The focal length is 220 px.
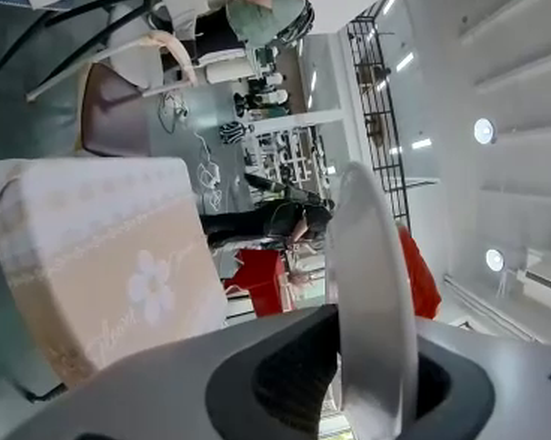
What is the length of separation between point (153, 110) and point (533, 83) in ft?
20.416

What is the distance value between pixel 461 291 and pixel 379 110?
5.057 m

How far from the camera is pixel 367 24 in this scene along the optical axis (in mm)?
4133

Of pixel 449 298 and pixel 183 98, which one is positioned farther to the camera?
pixel 449 298

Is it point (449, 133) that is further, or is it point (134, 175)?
point (449, 133)

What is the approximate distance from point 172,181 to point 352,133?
448.1 centimetres

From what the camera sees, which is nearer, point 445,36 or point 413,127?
point 445,36

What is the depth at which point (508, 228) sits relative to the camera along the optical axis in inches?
135.13

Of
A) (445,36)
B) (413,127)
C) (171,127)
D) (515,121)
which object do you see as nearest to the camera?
(171,127)

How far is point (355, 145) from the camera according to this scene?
443.2 cm

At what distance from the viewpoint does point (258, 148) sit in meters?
5.217

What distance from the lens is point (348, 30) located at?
4.070 meters

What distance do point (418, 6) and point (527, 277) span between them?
724.1 cm

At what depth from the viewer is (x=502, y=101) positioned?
2.908 metres

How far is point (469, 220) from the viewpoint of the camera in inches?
178.81

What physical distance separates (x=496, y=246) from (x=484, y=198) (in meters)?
1.298

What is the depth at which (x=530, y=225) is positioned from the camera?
2.810m

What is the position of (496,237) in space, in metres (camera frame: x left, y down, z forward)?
(-5.297, 0.619, 3.835)

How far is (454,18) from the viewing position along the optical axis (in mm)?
3159

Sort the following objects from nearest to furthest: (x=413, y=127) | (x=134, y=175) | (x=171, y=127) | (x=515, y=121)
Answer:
(x=134, y=175)
(x=171, y=127)
(x=515, y=121)
(x=413, y=127)

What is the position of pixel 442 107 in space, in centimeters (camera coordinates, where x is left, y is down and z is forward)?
(-422.7, -295.8, 430.0)

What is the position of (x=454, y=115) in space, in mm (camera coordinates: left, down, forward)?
(-4516, -2691, 4187)

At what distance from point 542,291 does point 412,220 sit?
342.7 centimetres
